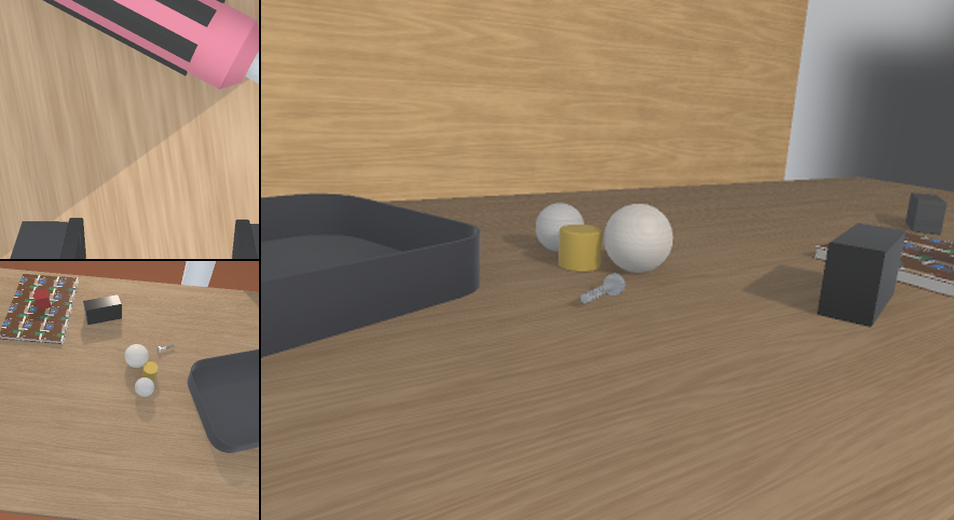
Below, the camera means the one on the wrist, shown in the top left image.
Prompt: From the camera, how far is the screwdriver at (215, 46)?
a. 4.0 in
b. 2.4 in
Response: a. 4.0 in

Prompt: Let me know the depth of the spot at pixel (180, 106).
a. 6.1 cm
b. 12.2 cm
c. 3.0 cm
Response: b. 12.2 cm

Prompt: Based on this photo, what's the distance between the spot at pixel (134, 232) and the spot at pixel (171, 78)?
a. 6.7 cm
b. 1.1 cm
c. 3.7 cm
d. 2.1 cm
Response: c. 3.7 cm

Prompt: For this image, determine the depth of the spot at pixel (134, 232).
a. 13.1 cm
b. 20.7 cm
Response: a. 13.1 cm

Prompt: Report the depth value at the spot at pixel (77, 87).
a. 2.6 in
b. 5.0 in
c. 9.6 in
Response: b. 5.0 in

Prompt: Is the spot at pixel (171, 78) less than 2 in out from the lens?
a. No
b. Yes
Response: a. No

